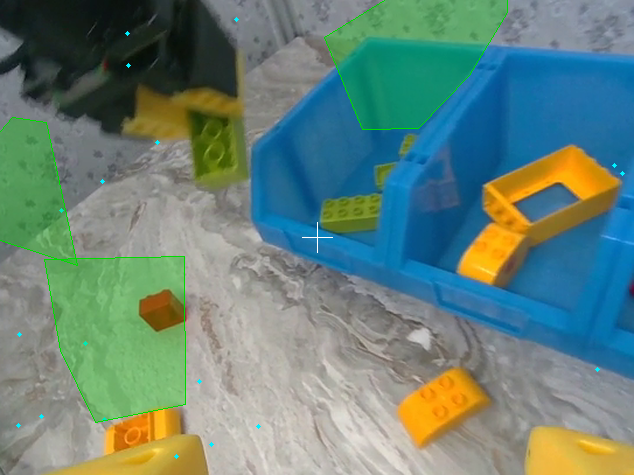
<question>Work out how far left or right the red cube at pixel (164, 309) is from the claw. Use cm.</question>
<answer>18.5 cm to the left</answer>
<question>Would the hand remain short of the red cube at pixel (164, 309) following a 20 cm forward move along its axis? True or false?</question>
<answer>True</answer>
